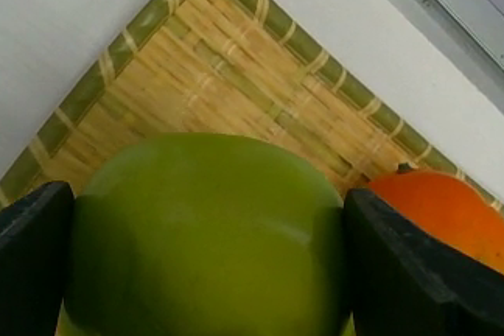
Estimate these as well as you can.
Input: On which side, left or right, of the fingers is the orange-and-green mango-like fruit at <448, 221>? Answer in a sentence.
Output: Relative to the end effector, the orange-and-green mango-like fruit at <448, 221> falls on the right.
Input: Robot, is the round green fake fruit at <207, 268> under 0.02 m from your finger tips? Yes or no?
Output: no
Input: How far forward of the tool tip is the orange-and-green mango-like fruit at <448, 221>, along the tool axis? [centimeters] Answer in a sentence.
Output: The approach depth from the fingertips to the orange-and-green mango-like fruit at <448, 221> is about 1.8 cm.
